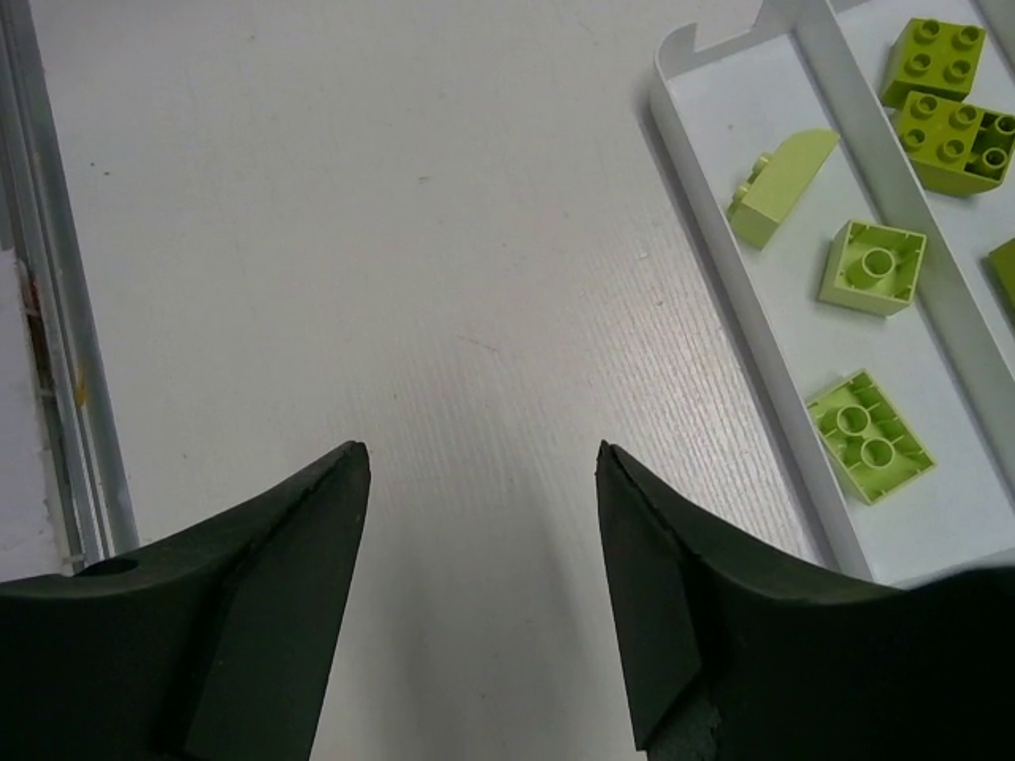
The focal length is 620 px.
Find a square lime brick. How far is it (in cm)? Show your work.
Position in the image: (873, 273)
Edges: (863, 309), (882, 227)
Apparent span = sqrt((882 - 863)^2 + (309 - 227)^2) = 84 px
Actual span ≈ 3.6 cm
Depth = focal length * actual span / apparent span = 620 * 3.6 / 84 = 26.6 cm
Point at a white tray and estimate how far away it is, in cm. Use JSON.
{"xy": [731, 99], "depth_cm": 30.4}
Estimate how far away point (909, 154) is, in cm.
26.9
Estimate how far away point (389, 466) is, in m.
0.305
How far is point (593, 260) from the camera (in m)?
0.305
